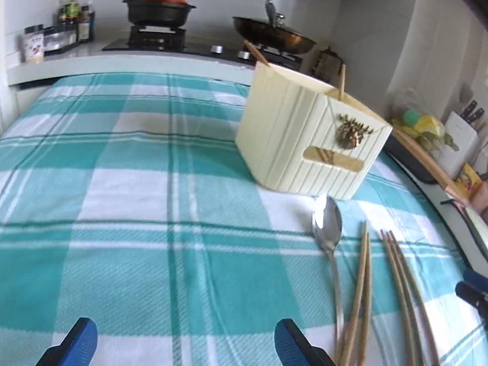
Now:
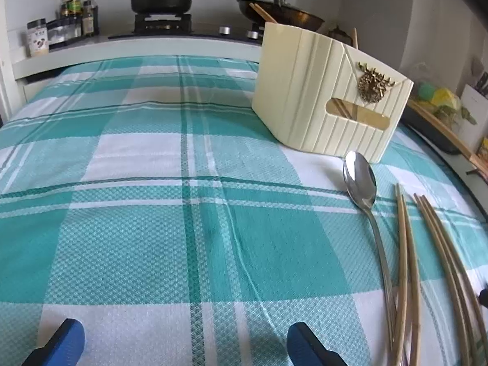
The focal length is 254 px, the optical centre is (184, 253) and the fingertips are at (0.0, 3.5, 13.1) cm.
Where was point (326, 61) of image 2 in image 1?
[308, 112]
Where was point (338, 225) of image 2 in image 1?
[300, 267]
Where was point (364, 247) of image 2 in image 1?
[322, 287]
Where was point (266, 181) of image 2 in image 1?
[240, 226]
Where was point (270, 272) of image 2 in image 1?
[237, 311]
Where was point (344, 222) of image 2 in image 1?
[306, 264]
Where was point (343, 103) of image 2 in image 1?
[320, 150]
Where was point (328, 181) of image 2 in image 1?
[297, 224]
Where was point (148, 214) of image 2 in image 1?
[139, 257]
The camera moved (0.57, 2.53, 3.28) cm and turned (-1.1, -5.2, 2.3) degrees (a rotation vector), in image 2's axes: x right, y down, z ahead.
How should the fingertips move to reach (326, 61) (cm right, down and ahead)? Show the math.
Same point in image 1: (308, 112)
Lens distortion: too large to triangulate
Depth by eye ~ 14.5 cm
Right of the camera ~ 12.2 cm
Down from the camera ~ -16.5 cm
Offset = (right, down, depth) - fingertips = (12.2, -16.5, 14.5) - (0.0, 3.5, 13.1) = (12.2, -20.0, 1.4) cm
If I closed now, would that point be between the fingertips? no
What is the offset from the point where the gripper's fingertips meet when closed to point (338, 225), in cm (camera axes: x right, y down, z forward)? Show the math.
Same point in image 1: (300, 267)
Lens distortion: too large to triangulate
Depth by eye ~ 16.7 cm
Right of the camera ~ 11.7 cm
Down from the camera ~ -2.1 cm
Offset = (right, down, depth) - fingertips = (11.7, -2.1, 16.7) - (0.0, 3.5, 13.1) = (11.7, -5.6, 3.6) cm
If I closed now, would that point be between the fingertips? no
